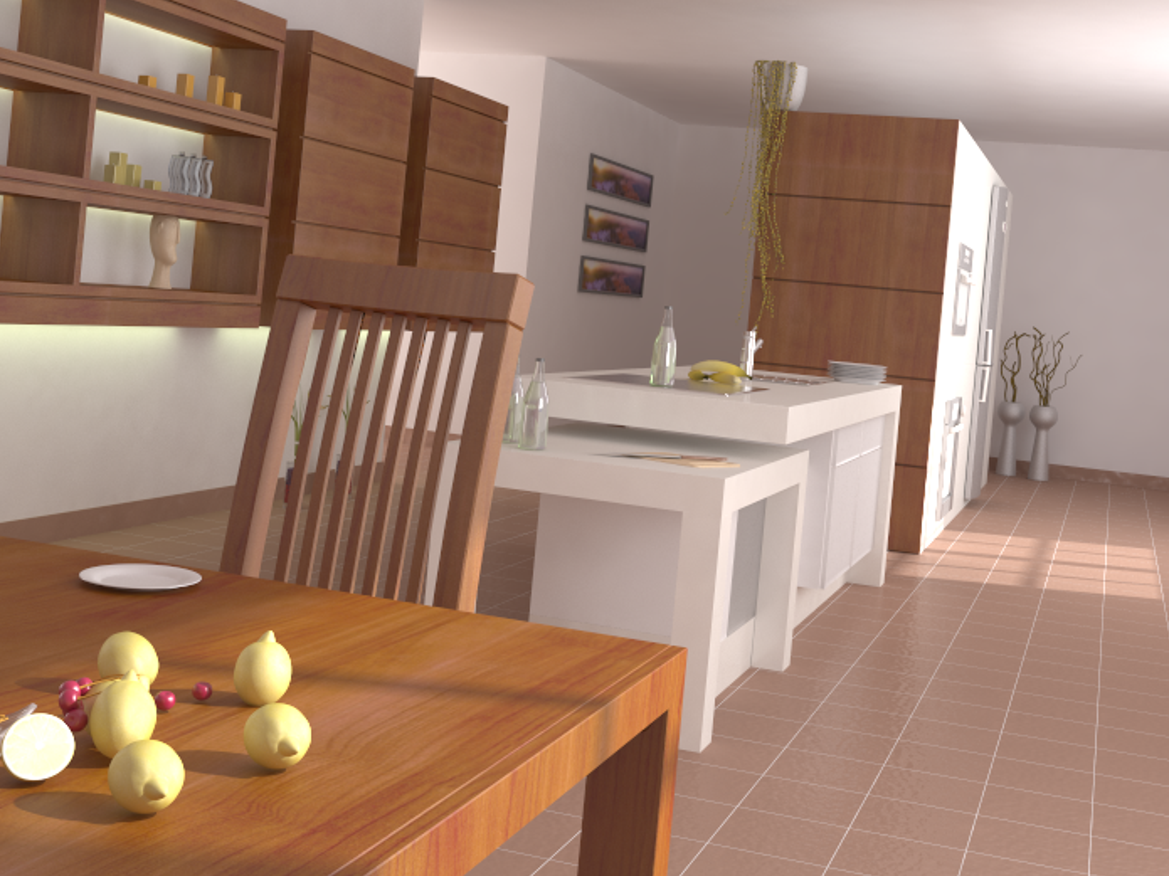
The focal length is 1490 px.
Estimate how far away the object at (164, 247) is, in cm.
539.9
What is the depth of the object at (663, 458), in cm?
379.5
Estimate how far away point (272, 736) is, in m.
0.89
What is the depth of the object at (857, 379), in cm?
587.3
